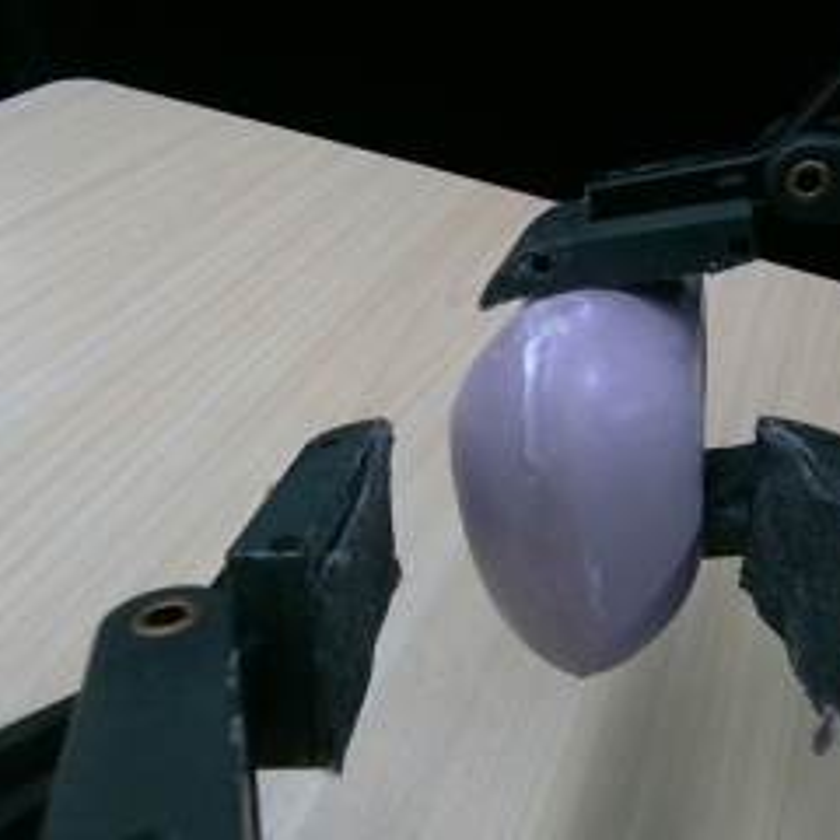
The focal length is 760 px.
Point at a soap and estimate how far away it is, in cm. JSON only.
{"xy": [582, 474], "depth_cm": 7.2}
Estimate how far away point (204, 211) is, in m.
0.419
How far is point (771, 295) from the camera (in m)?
0.417
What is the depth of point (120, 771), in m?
0.061
